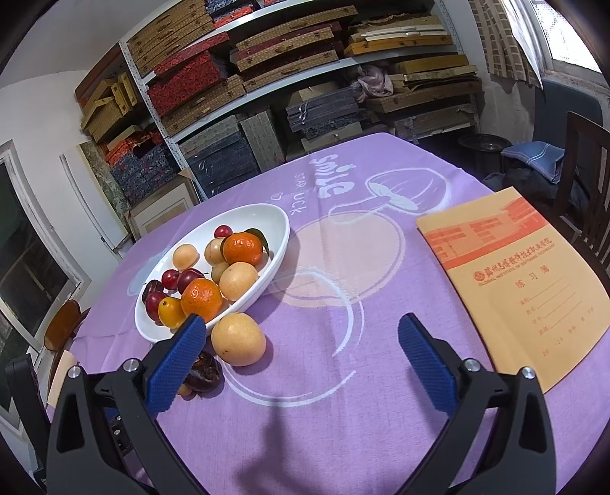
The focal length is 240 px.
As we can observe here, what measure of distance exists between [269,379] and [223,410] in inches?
2.07

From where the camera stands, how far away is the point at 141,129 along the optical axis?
1338 mm

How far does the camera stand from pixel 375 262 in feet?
0.749

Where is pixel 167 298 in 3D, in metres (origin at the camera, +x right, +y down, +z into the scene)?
(-0.155, 0.056, 0.237)

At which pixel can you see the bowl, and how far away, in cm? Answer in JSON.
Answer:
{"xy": [275, 221], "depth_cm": 32.0}

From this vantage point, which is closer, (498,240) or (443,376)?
(443,376)

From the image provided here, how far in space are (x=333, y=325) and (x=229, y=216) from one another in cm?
27.7

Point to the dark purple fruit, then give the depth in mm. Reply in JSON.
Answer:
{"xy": [204, 375], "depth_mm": 167}

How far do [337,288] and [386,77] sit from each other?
1.421 metres

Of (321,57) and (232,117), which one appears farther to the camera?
(232,117)

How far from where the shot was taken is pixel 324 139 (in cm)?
119.4

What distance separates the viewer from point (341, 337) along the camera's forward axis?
179 millimetres

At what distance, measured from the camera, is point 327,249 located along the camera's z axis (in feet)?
0.894

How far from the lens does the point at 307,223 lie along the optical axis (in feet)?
1.103

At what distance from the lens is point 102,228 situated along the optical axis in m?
1.169

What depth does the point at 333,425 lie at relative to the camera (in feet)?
0.409

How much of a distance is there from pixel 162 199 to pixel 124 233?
47.0 centimetres

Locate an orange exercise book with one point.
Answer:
[526, 278]

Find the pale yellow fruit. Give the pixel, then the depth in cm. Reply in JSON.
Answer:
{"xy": [238, 339], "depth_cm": 16.8}

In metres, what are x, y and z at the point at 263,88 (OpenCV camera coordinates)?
(-0.203, -0.873, 1.026)
